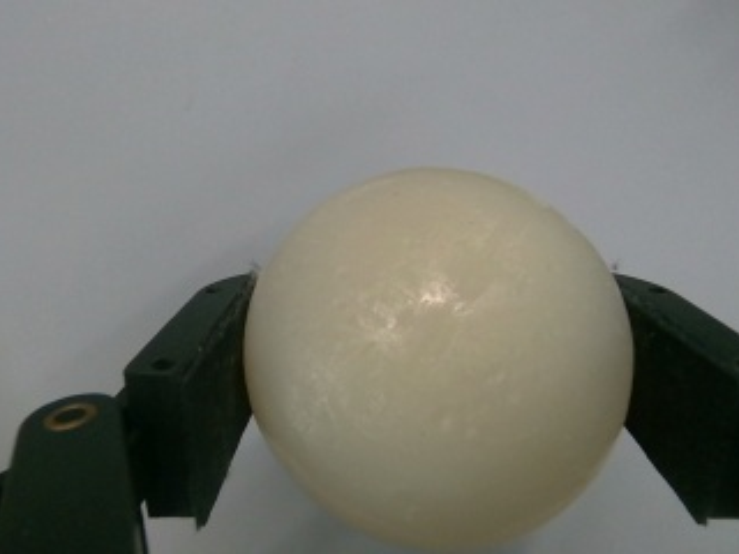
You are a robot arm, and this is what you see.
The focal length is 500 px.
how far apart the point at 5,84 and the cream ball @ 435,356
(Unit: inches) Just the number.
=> 8.9
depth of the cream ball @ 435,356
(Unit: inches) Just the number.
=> 2.7
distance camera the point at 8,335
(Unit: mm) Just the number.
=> 156
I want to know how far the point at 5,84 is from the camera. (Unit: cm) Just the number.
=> 20.5
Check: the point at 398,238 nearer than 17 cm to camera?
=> Yes
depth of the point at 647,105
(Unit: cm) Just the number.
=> 19.8
